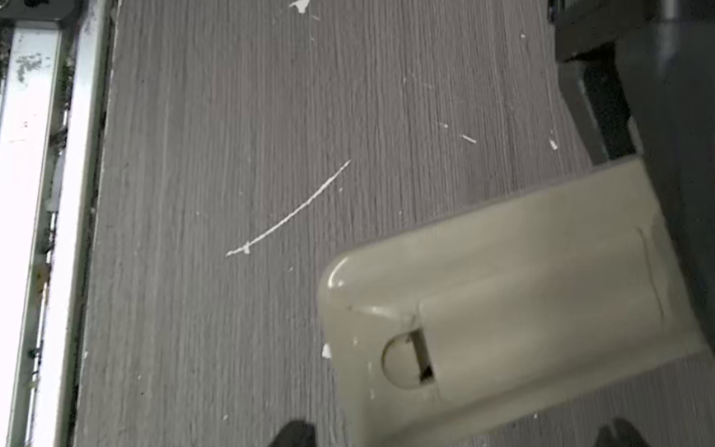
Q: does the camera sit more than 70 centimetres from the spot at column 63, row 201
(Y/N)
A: N
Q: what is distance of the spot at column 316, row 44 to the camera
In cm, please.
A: roughly 34 centimetres
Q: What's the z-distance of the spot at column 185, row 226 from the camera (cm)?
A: roughly 32 centimetres
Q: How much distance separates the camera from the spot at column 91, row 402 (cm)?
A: roughly 30 centimetres
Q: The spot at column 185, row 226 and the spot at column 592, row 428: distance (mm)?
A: roughly 251 millimetres
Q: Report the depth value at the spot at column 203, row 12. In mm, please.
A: roughly 334 millimetres
